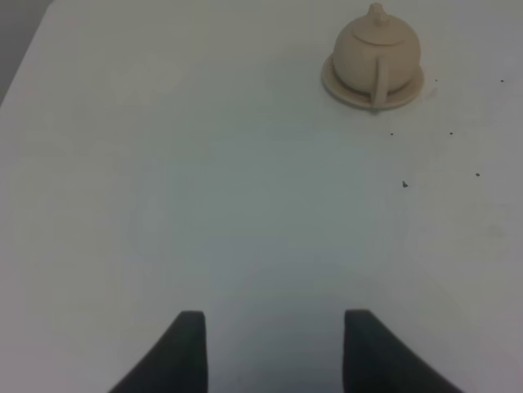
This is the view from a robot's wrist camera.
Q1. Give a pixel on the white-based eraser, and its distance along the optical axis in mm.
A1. I don't see any white-based eraser in this image.

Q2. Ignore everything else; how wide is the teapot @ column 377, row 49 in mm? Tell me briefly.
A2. Close to 102 mm.

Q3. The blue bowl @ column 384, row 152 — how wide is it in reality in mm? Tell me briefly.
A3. I don't see a blue bowl.

